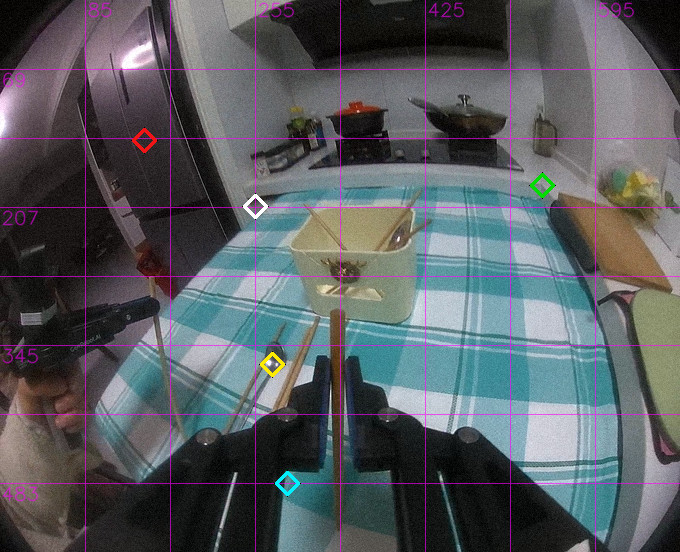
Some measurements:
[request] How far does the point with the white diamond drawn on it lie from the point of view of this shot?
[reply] 97.0 cm
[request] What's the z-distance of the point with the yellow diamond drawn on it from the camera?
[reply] 34.1 cm
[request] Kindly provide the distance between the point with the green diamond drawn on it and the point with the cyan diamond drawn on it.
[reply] 85.0 cm
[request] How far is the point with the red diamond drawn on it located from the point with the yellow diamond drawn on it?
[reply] 123.4 cm
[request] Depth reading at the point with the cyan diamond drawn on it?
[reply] 22.5 cm
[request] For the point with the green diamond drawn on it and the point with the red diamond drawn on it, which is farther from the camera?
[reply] the point with the red diamond drawn on it
